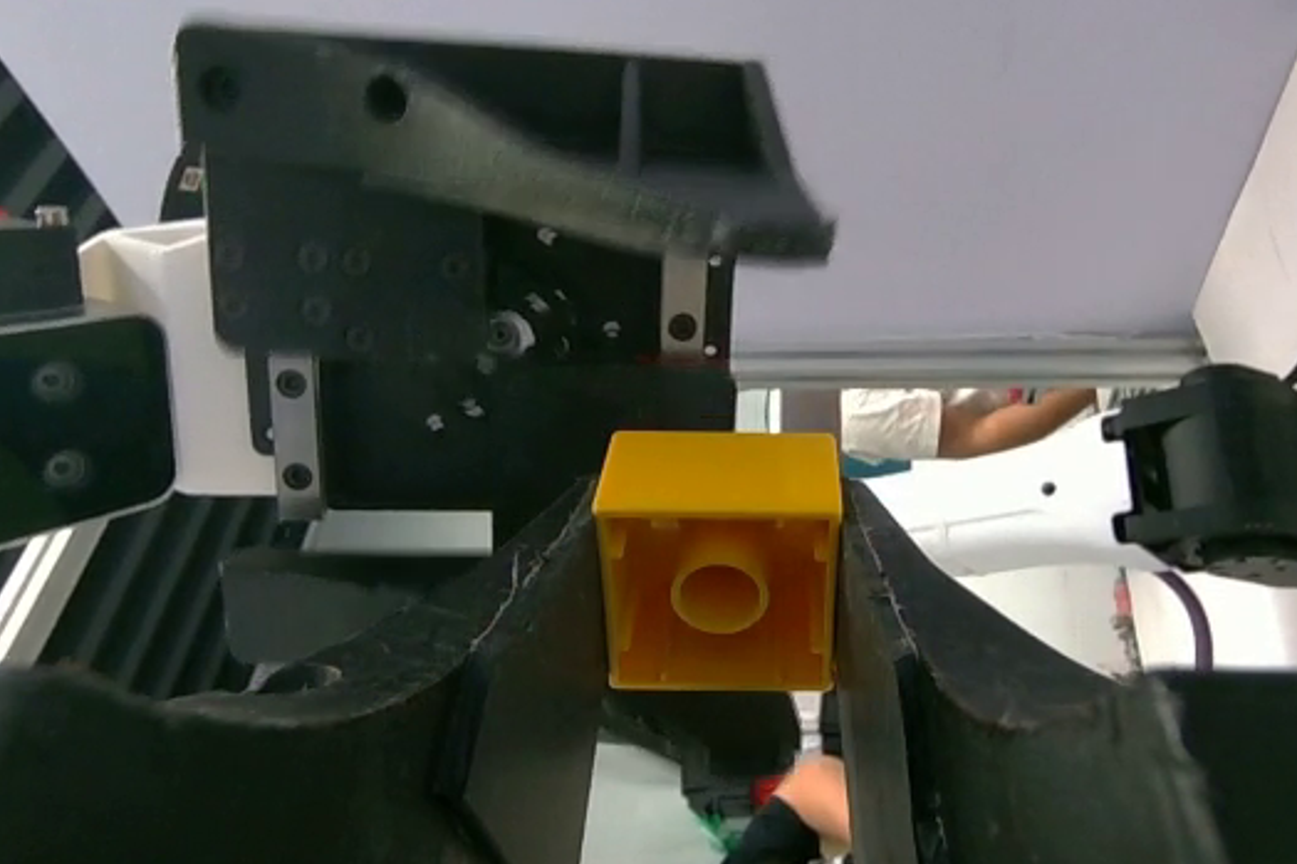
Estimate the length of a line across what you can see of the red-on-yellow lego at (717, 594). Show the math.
Physical span ≈ 3.4 cm
Endpoints: (717, 434), (717, 689)
Span in pixels = 689 − 434 = 255 px
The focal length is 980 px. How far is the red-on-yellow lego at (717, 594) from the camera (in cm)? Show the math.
Depth = focal length × physical span / span in pixels = 980 × 3.4 / 255 = 13.1 cm
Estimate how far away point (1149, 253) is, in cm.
73.2
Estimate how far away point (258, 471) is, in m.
0.204
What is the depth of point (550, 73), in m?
0.172
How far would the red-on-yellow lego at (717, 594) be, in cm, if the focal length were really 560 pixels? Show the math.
Depth = focal length × physical span / span in pixels = 560 × 3.4 / 255 = 7.5 cm
